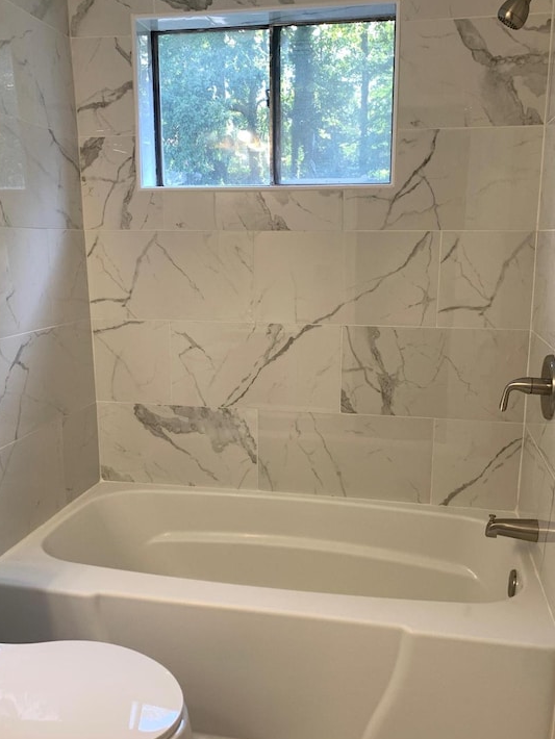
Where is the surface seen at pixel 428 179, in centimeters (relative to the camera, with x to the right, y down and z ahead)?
(50, -63, 219)

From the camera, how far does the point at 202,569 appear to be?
2471 mm

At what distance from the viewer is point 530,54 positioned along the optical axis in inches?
81.2

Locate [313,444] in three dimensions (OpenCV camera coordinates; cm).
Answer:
(14, 28, 244)

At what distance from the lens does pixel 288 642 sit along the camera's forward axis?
5.59 ft

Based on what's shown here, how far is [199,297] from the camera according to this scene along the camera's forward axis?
95.8 inches

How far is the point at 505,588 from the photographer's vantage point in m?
2.09

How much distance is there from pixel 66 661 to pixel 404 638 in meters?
0.81

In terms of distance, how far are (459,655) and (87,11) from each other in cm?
235

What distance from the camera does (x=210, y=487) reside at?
8.38ft

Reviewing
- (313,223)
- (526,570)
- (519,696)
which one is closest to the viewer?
(519,696)

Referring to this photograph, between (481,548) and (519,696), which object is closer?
(519,696)

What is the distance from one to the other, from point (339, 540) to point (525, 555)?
67 centimetres

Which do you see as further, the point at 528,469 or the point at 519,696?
the point at 528,469

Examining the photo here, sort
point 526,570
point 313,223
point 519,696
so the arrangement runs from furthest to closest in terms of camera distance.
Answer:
point 313,223 > point 526,570 > point 519,696

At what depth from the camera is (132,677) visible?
1.42 meters

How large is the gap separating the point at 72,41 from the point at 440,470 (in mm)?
2000

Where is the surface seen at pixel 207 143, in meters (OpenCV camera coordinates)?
(-0.26, -0.85, 2.51)

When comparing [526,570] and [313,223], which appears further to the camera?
[313,223]

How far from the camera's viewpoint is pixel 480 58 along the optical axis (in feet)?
6.88

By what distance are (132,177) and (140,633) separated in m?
1.54

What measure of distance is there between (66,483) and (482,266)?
1637 mm

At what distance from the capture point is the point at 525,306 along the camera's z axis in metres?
2.20
